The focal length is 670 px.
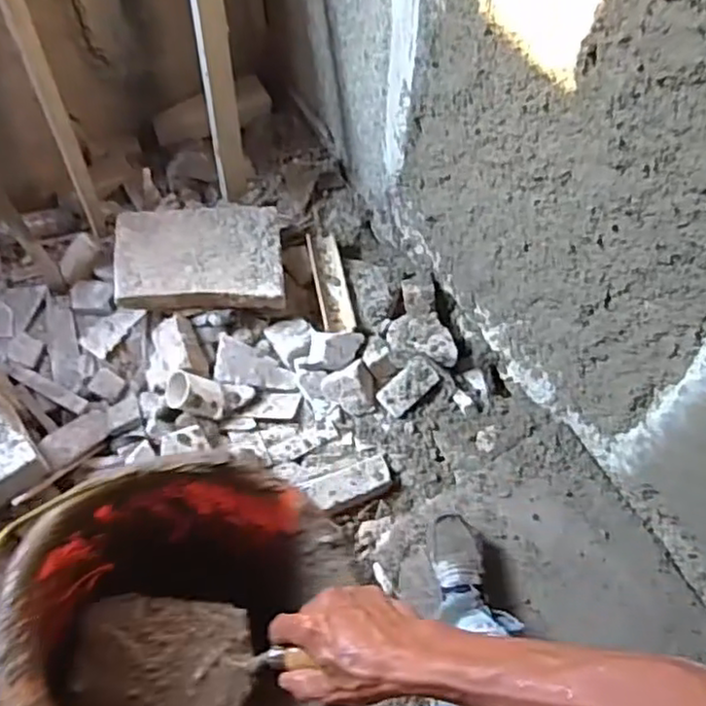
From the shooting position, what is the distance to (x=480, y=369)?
62.83 inches

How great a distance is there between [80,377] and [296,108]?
0.964 metres

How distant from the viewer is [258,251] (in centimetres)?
161.7

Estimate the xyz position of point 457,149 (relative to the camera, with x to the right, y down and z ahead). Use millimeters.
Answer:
(202, -393, 1284)

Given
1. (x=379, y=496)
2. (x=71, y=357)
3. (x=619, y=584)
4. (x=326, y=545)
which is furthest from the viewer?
(x=71, y=357)

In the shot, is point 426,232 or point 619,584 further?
point 426,232

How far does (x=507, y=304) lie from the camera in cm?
140.9

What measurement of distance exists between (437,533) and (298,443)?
0.413m

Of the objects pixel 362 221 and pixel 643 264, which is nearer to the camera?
pixel 643 264

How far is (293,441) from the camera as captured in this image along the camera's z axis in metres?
1.563

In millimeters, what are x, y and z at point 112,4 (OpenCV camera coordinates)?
(-554, -803, 1532)

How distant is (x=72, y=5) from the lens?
1.482 m

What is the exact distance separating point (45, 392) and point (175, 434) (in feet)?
1.213

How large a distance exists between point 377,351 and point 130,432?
609 millimetres

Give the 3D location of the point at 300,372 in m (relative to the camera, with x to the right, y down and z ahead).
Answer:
(-0.128, 0.048, 1.603)

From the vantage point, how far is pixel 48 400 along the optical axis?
5.275 ft

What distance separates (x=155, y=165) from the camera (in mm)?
1843

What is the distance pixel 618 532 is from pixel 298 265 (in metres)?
0.973

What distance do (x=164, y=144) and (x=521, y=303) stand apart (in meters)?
1.107

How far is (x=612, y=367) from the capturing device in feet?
3.878

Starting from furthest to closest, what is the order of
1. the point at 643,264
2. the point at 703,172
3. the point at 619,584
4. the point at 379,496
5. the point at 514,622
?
the point at 379,496, the point at 619,584, the point at 514,622, the point at 643,264, the point at 703,172

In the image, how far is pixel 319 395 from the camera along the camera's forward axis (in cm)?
159.2

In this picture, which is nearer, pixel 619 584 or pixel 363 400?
pixel 619 584
